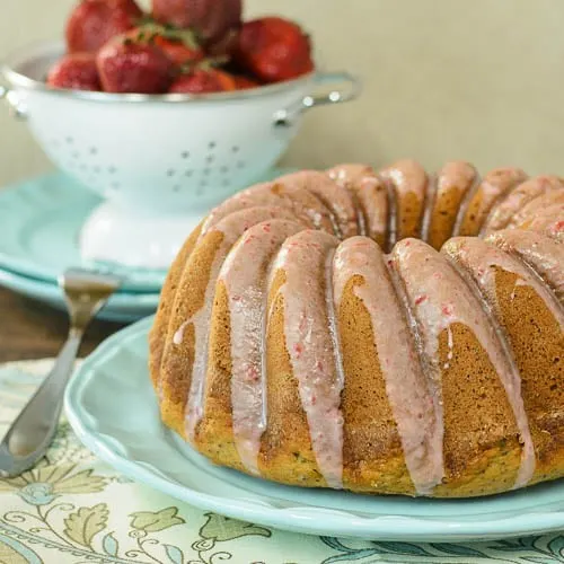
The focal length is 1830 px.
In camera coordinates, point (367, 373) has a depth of 62 cm.
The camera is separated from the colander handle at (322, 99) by 93 cm.
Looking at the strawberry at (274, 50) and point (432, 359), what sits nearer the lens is point (432, 359).
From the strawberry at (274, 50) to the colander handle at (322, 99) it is 3 cm.
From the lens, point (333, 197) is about 71 cm away.
